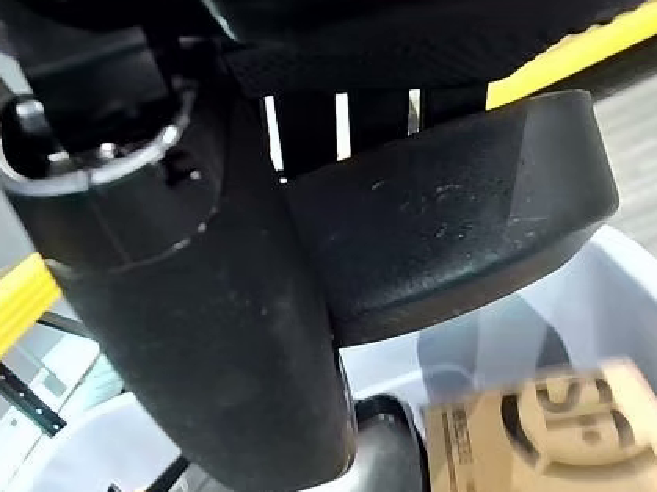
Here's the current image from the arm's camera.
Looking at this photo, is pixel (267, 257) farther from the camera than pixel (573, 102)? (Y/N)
N.
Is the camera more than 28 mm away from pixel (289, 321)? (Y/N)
Y.
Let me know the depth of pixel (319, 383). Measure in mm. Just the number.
78
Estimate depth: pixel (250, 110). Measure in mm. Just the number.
67
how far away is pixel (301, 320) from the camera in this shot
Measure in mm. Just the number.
72
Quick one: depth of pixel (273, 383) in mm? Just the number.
73
